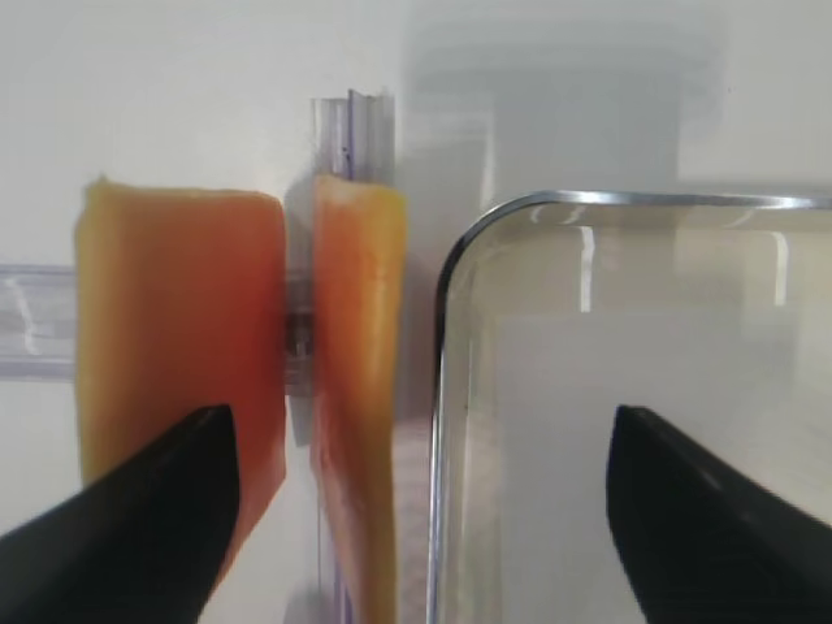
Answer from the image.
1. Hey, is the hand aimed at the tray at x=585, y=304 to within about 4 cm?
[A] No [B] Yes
A
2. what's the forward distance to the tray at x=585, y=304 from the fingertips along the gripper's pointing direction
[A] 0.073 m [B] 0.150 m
A
